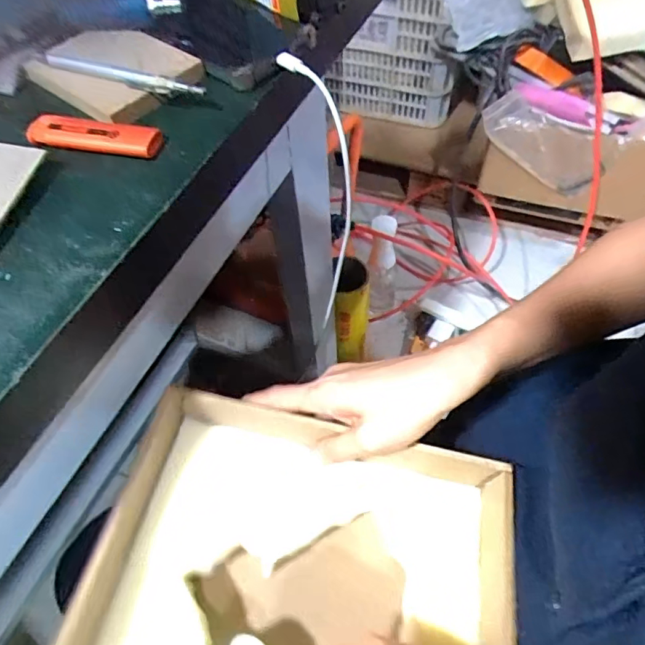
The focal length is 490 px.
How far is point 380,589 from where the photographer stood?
372 mm

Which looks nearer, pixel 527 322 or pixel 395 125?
pixel 527 322

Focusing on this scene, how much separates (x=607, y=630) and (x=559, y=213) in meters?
1.024

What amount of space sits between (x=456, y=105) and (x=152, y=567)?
1243 millimetres

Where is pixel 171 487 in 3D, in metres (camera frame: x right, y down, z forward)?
(-0.111, 0.121, 0.360)

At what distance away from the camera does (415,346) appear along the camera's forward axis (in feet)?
3.475

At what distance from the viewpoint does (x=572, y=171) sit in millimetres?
935

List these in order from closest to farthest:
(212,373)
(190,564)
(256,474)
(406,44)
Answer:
(190,564), (256,474), (212,373), (406,44)

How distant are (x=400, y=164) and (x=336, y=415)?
1.025m

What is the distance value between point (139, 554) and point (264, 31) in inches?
15.39

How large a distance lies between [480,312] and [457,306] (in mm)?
54

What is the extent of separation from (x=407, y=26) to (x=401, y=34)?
0.019 metres

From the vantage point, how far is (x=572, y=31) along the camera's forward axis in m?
0.843

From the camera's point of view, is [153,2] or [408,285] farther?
[408,285]

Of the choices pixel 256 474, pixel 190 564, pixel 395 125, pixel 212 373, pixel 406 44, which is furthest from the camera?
pixel 395 125

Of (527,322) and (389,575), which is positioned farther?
(389,575)

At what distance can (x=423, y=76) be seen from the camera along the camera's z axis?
1142 mm

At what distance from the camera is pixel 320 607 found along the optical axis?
363 millimetres

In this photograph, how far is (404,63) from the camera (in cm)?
117.2

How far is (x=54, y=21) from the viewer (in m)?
0.378

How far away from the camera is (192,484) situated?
1.199ft

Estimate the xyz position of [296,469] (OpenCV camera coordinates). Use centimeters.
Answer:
(-2.1, 11.6, 38.9)

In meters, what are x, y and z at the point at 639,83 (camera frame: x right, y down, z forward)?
(0.577, -0.434, 0.890)
